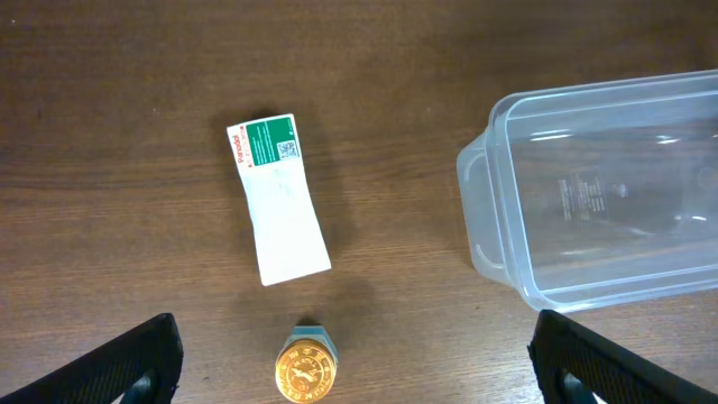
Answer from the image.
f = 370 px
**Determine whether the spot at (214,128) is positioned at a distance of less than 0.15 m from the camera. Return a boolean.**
False

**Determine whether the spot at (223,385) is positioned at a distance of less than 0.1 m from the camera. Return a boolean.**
False

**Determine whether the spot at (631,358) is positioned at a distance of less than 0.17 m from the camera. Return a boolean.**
True

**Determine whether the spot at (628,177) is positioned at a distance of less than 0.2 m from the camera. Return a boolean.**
False

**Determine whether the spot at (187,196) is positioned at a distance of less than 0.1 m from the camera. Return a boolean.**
False

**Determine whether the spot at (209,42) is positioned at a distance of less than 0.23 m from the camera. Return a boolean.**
False

